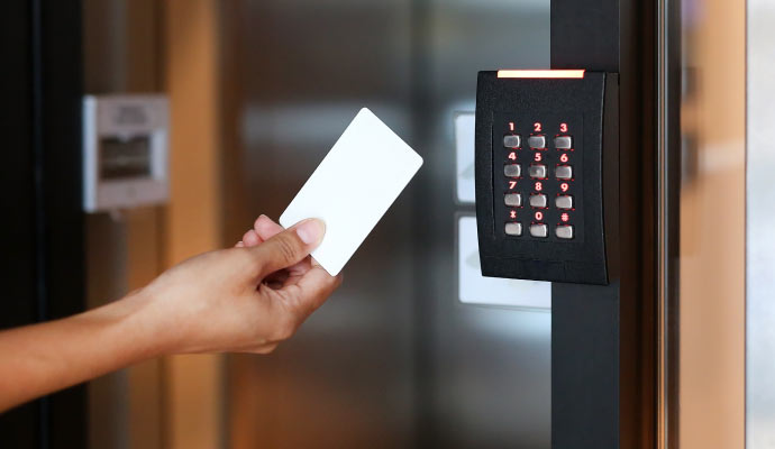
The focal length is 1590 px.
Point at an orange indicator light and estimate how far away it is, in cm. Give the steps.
Position in the image: (543, 73)
Endpoints: (498, 73), (583, 73)
Size in the image = 583 − 498 = 85 px
True size ≈ 4.4 cm
Distance = focal length × true size / size in the image = 1590 × 4.4 / 85 = 82.3 cm
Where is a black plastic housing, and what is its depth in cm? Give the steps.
Position in the image: (585, 184)
Endpoints: (545, 278), (549, 79)
Size in the image = √((549 − 545)² + (278 − 79)²) = 199 px
True size ≈ 10.4 cm
Distance = focal length × true size / size in the image = 1590 × 10.4 / 199 = 83.1 cm
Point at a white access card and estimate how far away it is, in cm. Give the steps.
Position in the image: (354, 186)
Endpoints: (313, 256), (390, 130)
Size in the image = √((390 − 313)² + (256 − 130)²) = 148 px
True size ≈ 8.3 cm
Distance = focal length × true size / size in the image = 1590 × 8.3 / 148 = 89.2 cm
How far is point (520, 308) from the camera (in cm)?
104.5
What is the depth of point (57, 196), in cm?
108.3
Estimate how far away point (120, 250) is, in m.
1.104
